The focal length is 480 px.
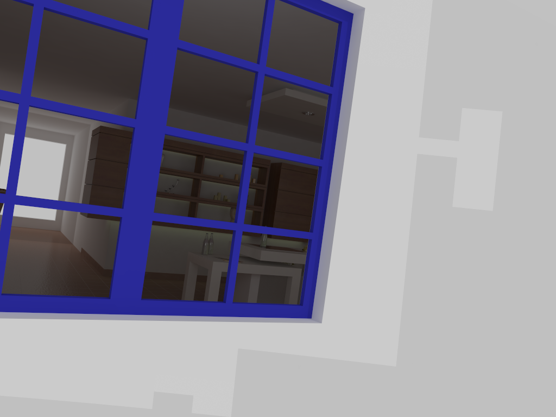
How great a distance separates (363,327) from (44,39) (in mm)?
4049

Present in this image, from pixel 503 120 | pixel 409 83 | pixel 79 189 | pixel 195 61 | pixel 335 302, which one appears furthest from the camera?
pixel 79 189

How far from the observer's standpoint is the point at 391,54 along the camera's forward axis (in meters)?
2.26

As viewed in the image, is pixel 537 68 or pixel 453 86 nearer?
pixel 453 86

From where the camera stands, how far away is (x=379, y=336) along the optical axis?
91.3 inches

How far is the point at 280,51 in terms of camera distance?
13.0 ft

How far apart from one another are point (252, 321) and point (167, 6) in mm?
1285

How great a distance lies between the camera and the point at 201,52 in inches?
74.8

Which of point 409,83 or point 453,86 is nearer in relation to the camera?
point 409,83

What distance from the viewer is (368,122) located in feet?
7.28

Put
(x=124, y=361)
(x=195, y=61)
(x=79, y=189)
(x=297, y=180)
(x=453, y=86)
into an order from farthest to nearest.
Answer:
(x=79, y=189)
(x=297, y=180)
(x=195, y=61)
(x=453, y=86)
(x=124, y=361)

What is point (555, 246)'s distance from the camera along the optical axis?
2974mm

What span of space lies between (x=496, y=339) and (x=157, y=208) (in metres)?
5.18

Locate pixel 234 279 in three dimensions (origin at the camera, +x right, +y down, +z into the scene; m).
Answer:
(-0.18, 0.30, 2.02)

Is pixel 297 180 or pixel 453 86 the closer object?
pixel 453 86

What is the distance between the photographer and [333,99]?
2.22 m

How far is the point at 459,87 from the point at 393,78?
0.45 m

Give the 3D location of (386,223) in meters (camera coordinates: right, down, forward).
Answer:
(0.52, 0.07, 2.30)

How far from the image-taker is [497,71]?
8.62 ft

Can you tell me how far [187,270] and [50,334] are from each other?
3563mm

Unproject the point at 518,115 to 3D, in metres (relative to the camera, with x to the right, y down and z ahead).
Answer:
(1.36, -0.53, 2.73)

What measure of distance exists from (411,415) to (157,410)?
1335 millimetres

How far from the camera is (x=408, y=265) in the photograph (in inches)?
93.8
